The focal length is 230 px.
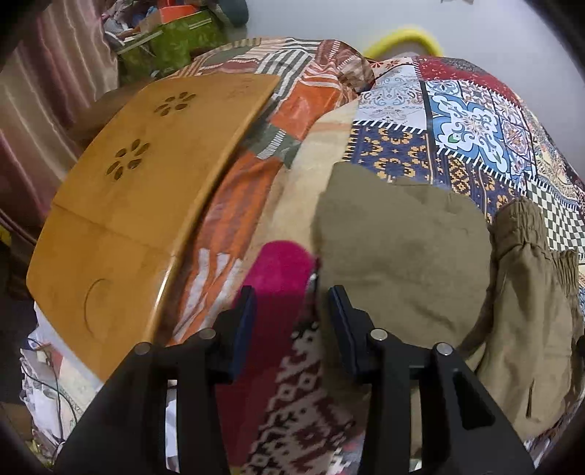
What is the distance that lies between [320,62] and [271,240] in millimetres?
523

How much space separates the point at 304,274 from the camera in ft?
0.469

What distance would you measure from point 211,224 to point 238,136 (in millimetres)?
112

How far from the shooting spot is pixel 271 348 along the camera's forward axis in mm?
117

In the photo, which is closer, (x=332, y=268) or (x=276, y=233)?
(x=332, y=268)

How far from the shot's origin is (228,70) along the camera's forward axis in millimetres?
384

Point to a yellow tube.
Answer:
(402, 37)

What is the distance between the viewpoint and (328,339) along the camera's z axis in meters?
0.118

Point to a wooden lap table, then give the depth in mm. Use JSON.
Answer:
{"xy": [146, 183], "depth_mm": 215}

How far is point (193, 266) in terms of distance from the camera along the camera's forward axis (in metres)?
0.224

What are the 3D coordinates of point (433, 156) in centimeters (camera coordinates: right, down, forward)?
(15.1, -8.5, 19.6)

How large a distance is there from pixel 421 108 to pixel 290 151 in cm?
21.9

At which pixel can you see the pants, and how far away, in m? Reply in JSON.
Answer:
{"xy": [402, 256], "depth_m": 0.125}

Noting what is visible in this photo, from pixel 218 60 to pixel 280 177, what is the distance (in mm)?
437

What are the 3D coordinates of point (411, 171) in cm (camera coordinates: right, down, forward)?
(11.6, -6.3, 19.3)

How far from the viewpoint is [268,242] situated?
0.174 m

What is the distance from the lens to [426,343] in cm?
9.8

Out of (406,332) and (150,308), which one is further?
(150,308)

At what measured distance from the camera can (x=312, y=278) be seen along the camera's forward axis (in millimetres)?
141

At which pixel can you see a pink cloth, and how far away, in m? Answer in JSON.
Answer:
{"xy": [282, 270], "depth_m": 0.148}

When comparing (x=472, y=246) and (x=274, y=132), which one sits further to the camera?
(x=274, y=132)
